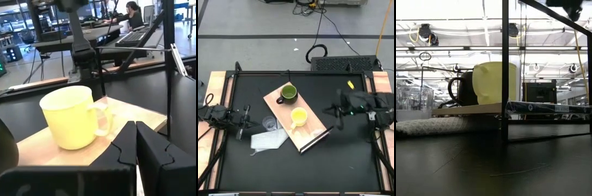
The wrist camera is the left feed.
(1) The point at (143, 123) to the point at (141, 82), how far? Use centimetres. Roughly is fine.
Solution: 56 centimeters.
(2) Compare the point at (143, 123) with the mugs at (70, 122): which one is closer to the camera?
Solution: The point at (143, 123).
(3) Now determine: the point at (18, 120) or the point at (17, 89), which is farther from the camera?
Solution: The point at (17, 89).
